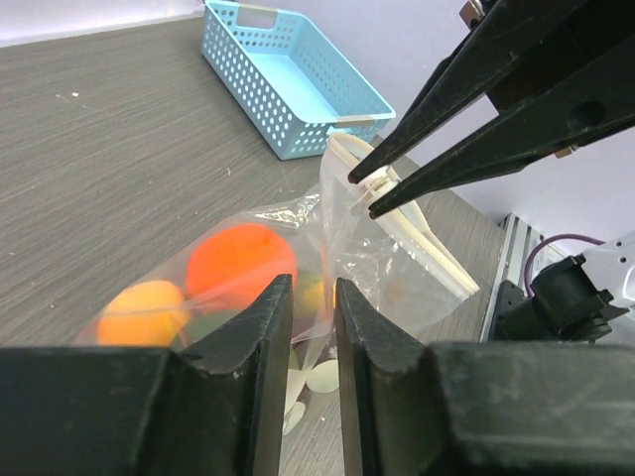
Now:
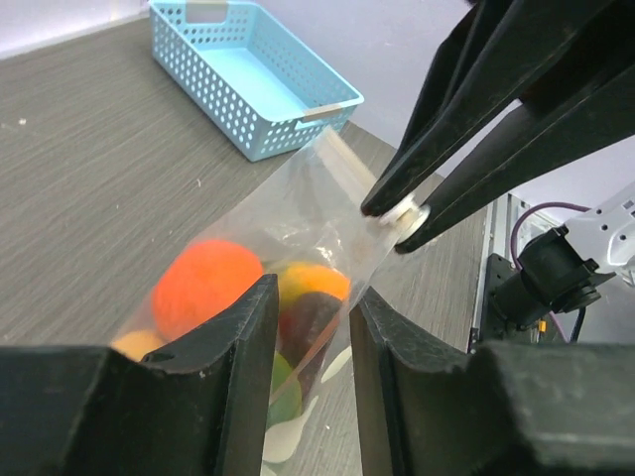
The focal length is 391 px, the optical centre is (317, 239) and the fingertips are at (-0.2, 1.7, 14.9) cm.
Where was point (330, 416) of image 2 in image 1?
[326, 410]
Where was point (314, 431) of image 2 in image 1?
[309, 421]
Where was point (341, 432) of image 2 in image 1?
[336, 426]
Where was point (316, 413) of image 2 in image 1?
[315, 405]
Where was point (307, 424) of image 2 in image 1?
[305, 414]
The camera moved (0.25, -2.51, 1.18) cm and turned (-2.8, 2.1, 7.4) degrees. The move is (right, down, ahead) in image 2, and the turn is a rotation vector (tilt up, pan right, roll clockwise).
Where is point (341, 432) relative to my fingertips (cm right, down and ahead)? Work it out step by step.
Match in image 1: (336, 426)
Lens distortion: small
With the camera's turn undone = (336, 426) rotated by (2.8, -2.1, -7.4) degrees = (344, 400)
Shift in y = 400 - 432 = -32 px
Pixels from centre = 400 - 239 = 161 px
Depth = (focal length * move down - pixels from centre * move ahead) / shift = (391 * (-2.51) - 161 * 1.18) / (-32) = (-981.41 - 189.98) / (-32) = -1171.39 / (-32) = 36.6 cm
Right of the camera ~ 2.3 cm
Down from the camera ~ 18.3 cm
From the fingertips = (right, down, depth) - fingertips = (2.3, 18.3, 36.6) - (-0.2, 1.7, 14.9) = (2.5, 16.6, 21.7) cm
If I closed now, would that point be between the fingertips? no
